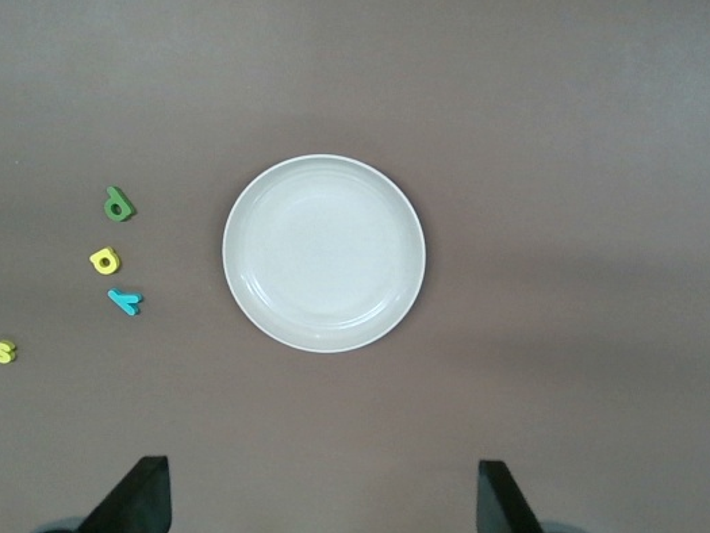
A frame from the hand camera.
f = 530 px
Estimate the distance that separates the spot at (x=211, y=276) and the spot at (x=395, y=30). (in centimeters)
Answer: A string stretched from the spot at (x=211, y=276) to the spot at (x=395, y=30) would measure 30.2 cm.
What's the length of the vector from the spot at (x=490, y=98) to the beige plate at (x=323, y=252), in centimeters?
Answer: The distance of the spot at (x=490, y=98) from the beige plate at (x=323, y=252) is about 21.7 cm.
